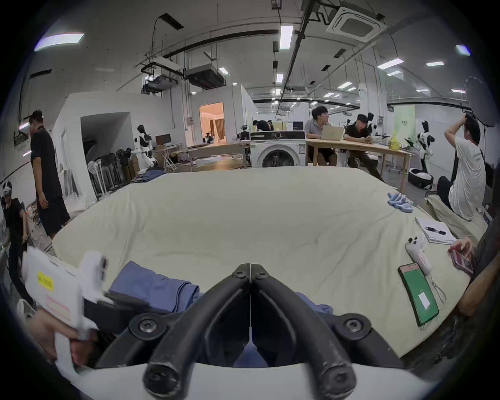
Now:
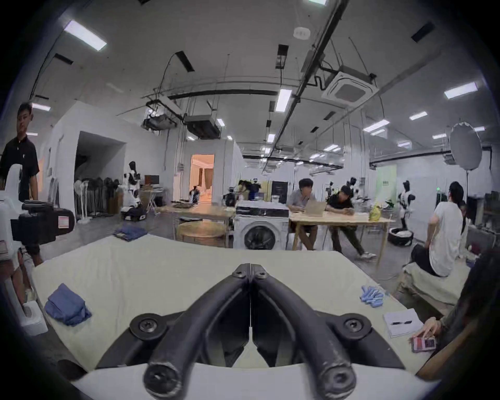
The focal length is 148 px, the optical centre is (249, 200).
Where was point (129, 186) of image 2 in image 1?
[141, 149]
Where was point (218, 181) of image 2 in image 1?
[230, 128]
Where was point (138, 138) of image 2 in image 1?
[141, 105]
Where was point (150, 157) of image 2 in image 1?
[157, 119]
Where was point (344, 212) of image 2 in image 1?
[363, 141]
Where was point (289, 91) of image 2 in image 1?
[291, 27]
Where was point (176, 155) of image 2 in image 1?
[183, 110]
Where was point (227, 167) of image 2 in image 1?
[238, 113]
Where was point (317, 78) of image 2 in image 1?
[318, 14]
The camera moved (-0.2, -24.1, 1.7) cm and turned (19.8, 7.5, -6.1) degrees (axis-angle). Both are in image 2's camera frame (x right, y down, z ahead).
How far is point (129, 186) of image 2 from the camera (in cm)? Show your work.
In image 1: (141, 149)
Lens distortion: too large to triangulate
Depth by eye ≈ 296.2 cm
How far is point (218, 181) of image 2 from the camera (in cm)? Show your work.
In image 1: (230, 128)
Lens distortion: too large to triangulate
Depth by eye ≈ 636.8 cm
